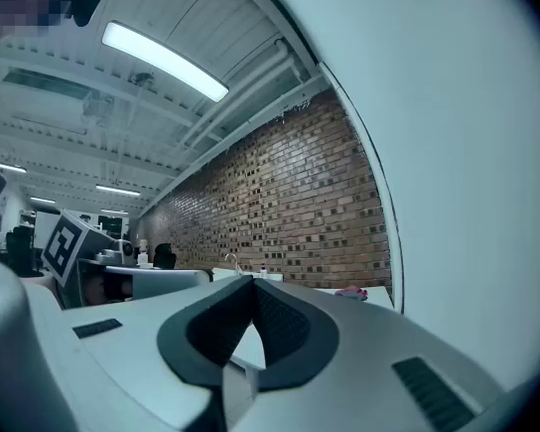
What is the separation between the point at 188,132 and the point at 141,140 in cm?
116.3

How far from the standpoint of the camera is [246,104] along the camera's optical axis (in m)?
1.72

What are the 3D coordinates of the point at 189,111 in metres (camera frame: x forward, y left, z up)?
(1.578, 1.090, 1.427)

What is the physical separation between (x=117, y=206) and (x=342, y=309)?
6127 millimetres

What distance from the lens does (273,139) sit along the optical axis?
1504mm

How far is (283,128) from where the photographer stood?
56.70 inches

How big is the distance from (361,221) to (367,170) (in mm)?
379

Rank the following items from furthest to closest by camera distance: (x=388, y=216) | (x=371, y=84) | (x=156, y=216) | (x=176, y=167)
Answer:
(x=156, y=216), (x=176, y=167), (x=388, y=216), (x=371, y=84)

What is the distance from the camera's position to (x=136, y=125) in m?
1.51

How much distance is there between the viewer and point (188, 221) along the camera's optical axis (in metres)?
2.37

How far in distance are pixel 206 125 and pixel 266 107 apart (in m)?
0.91

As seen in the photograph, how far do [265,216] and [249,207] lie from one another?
0.784ft

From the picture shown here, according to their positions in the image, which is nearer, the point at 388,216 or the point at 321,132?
the point at 388,216

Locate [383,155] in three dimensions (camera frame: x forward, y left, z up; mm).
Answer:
(545, -503, 251)

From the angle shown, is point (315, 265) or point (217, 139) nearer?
point (315, 265)

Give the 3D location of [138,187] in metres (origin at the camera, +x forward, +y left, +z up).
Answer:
(3.396, 3.885, 0.792)

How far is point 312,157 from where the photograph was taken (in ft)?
4.08

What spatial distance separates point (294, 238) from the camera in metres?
1.27

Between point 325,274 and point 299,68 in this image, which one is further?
point 299,68

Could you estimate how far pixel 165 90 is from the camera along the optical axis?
1.18 metres

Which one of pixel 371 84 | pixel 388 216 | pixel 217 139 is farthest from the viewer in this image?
pixel 217 139

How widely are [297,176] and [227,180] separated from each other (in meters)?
0.98

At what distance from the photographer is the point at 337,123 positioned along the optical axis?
3.684ft
